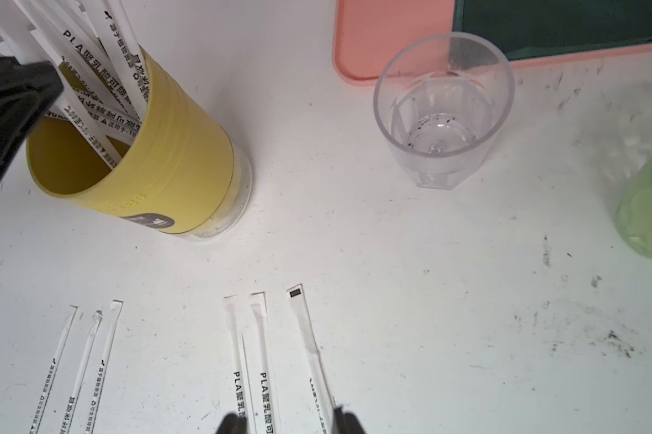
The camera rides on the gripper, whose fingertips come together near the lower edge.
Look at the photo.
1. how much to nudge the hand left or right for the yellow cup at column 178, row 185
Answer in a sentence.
Taken left-right from the claw, the yellow cup is located 3.2 in to the left.
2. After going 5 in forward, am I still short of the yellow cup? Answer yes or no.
Yes
